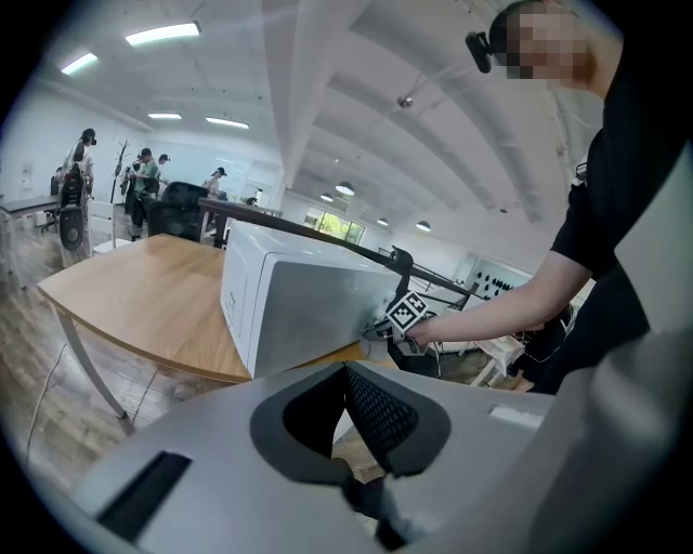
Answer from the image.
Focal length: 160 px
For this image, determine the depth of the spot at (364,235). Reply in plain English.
5.89 metres from the camera.
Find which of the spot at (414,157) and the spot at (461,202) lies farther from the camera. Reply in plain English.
The spot at (461,202) sits farther back.
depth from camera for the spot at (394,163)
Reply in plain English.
The spot at (394,163) sits about 3.72 metres away.
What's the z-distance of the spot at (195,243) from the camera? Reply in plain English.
The spot at (195,243) sits about 0.76 metres away.
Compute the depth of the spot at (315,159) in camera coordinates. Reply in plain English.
Approximately 4.36 metres.
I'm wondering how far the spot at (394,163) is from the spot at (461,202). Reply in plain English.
I'd say 2.57 metres.
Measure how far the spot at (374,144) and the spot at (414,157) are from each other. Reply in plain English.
Roughly 1.00 metres in a straight line.
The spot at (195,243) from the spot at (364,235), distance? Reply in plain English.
approx 5.55 metres
